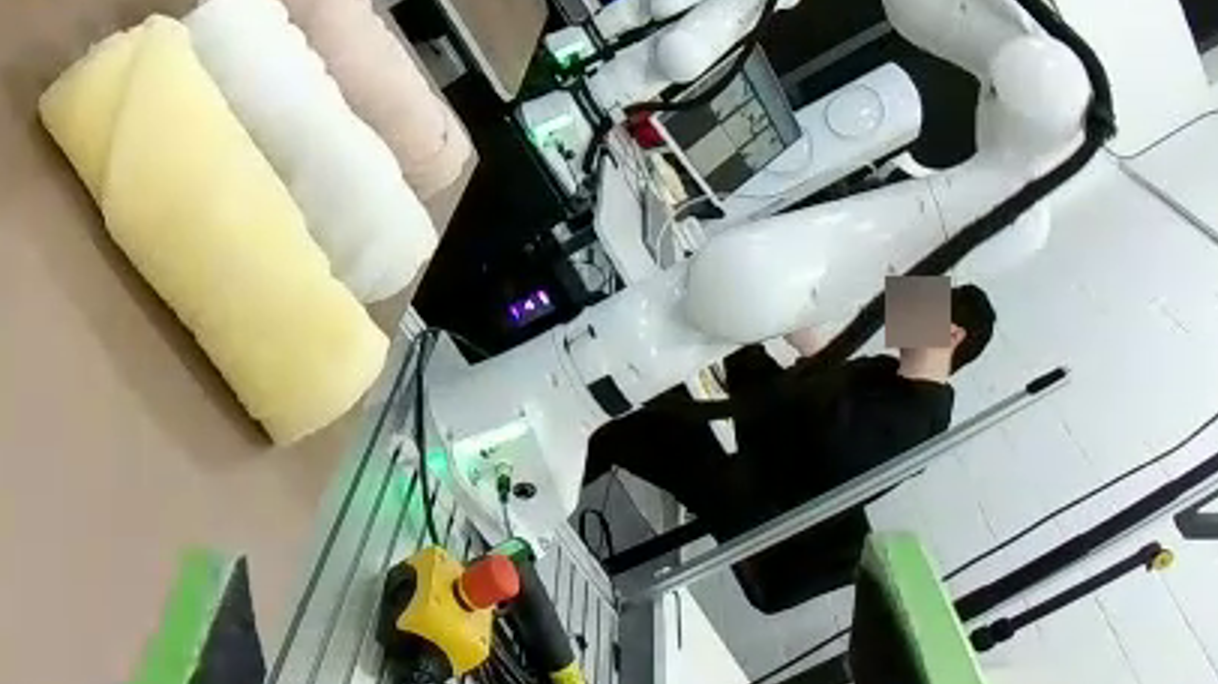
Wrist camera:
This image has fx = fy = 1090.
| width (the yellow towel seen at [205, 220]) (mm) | 80 |
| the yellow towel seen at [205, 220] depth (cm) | 49 |
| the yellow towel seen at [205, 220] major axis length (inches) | 8 |
